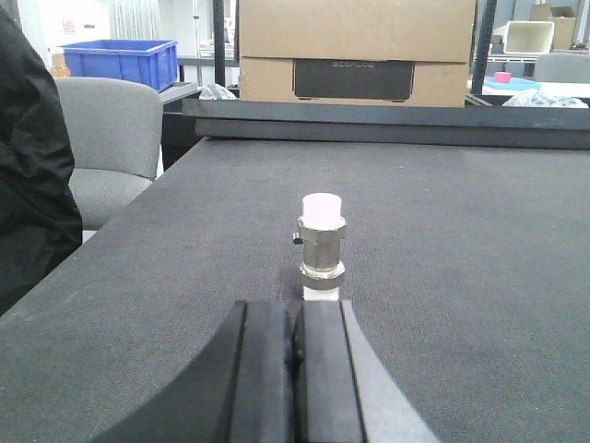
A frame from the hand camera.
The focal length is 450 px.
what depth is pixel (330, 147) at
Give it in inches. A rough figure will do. 35 in
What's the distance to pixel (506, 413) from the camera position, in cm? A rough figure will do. 29 cm
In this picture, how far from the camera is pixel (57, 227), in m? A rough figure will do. 0.70 m
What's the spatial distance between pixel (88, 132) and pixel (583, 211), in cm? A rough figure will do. 103 cm
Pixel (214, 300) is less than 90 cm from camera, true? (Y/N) Y
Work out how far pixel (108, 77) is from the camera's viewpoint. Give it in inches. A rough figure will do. 55 in
